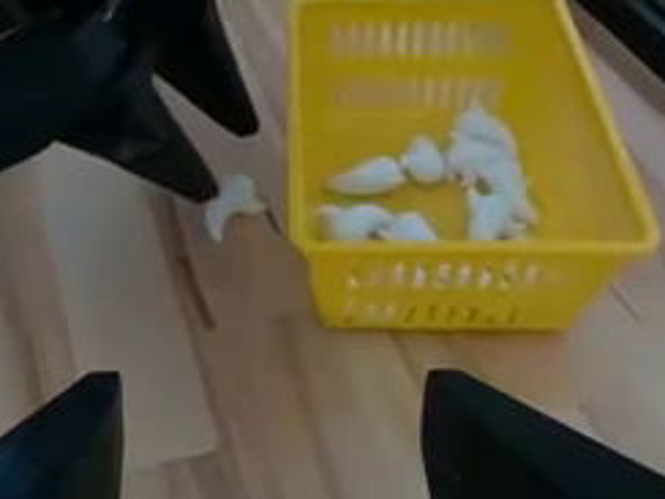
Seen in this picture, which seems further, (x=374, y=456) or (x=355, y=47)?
(x=355, y=47)

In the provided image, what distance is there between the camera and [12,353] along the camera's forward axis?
0.31 metres

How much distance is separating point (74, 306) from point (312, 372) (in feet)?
0.31

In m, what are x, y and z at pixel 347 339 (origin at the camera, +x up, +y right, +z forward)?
(-0.033, 0.004, 0.328)

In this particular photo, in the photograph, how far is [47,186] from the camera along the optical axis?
377mm

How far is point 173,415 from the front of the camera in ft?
0.98

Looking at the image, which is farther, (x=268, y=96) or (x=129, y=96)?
(x=268, y=96)

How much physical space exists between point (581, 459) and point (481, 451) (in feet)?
0.04

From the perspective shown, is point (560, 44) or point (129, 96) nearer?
point (129, 96)

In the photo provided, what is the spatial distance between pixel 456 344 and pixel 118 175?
16.3cm

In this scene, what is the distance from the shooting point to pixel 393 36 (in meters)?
0.39

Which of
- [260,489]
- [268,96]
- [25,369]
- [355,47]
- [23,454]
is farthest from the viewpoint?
[268,96]

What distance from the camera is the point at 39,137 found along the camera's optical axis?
25.5 cm

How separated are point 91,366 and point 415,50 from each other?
197 millimetres

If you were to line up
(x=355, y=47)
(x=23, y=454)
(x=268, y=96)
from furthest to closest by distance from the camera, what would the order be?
(x=268, y=96), (x=355, y=47), (x=23, y=454)

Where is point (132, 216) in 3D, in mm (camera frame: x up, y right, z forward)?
(14, -85, 366)

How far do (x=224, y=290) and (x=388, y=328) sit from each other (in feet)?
0.21

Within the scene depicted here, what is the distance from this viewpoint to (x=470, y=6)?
1.270 ft

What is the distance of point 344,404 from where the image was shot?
30.8 cm

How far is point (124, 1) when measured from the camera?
0.30 m

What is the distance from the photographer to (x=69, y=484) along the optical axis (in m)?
0.07

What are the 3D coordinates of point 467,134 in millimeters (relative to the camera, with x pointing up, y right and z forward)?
(48, 55, 390)

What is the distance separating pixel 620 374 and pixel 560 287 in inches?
1.68
